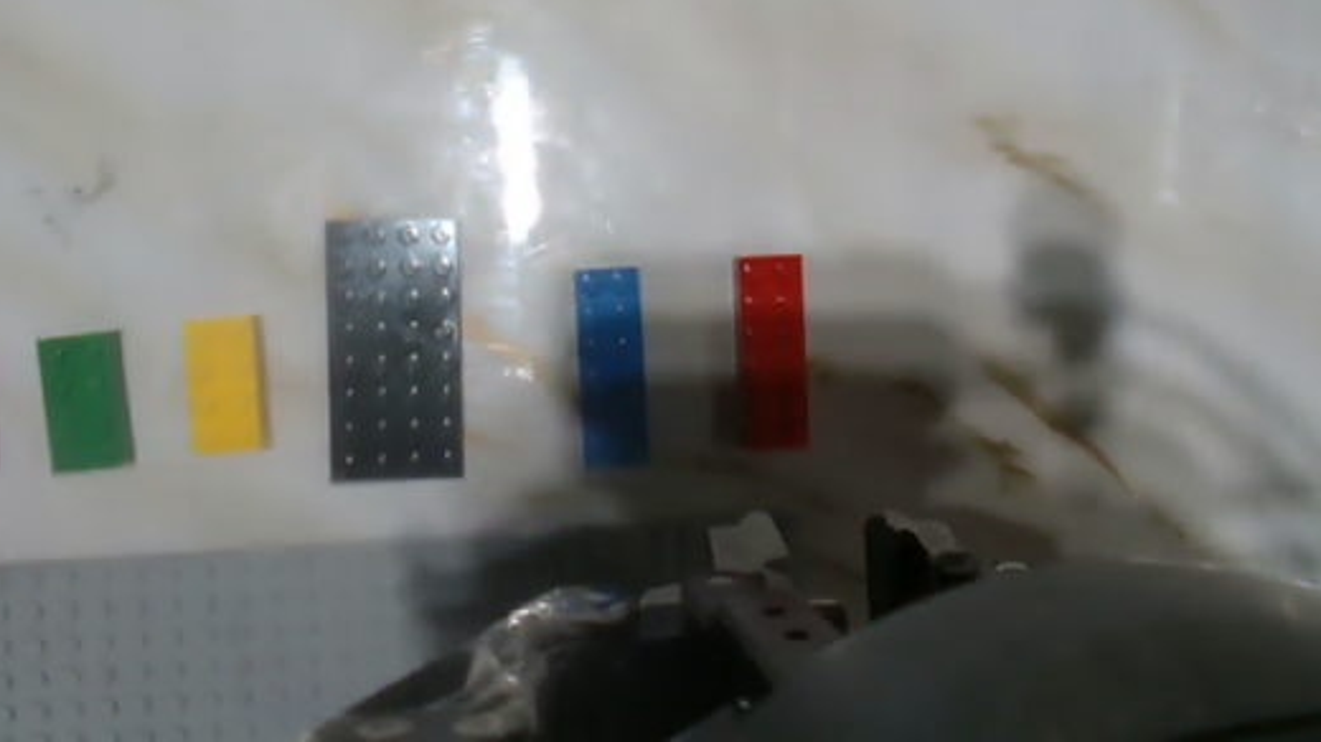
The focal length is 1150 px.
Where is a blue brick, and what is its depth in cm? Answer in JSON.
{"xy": [605, 285], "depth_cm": 28.3}
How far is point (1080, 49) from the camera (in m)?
0.297
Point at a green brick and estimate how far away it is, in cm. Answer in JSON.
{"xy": [82, 359], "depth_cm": 27.1}
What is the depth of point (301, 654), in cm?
28.2
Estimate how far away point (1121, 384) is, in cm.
29.9
